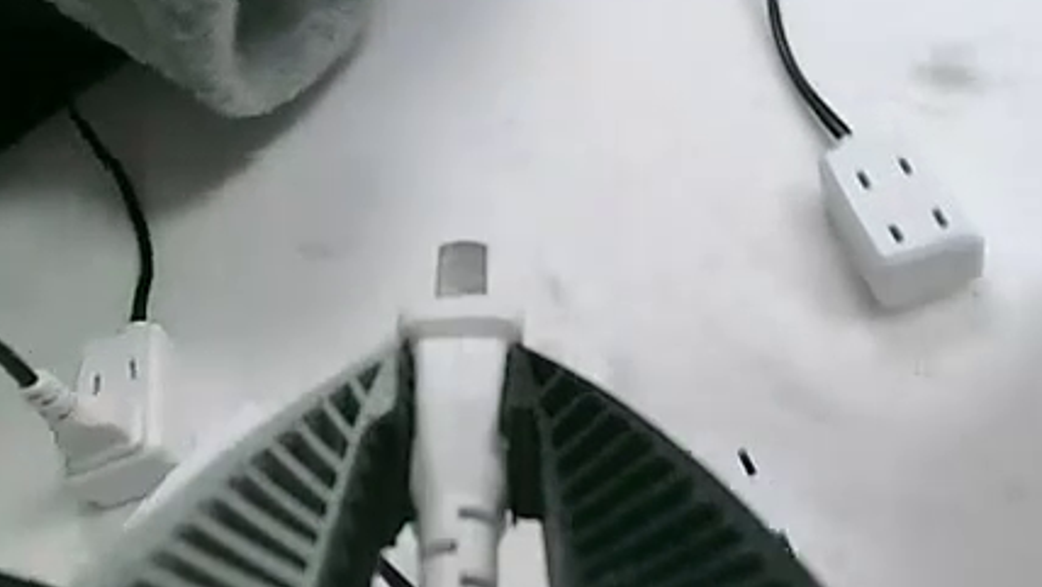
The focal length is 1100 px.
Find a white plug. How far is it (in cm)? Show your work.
Location: (916, 249)
Edges: (845, 137), (945, 293)
Span in pixels = sqrt((945 - 845)^2 + (293 - 137)^2) = 185 px
Physical span: about 4.6 cm
Depth = focal length * physical span / span in pixels = 1100 * 4.6 / 185 = 27.4 cm
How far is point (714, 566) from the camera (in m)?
0.094
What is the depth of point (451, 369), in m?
0.128
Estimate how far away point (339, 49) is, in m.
0.370
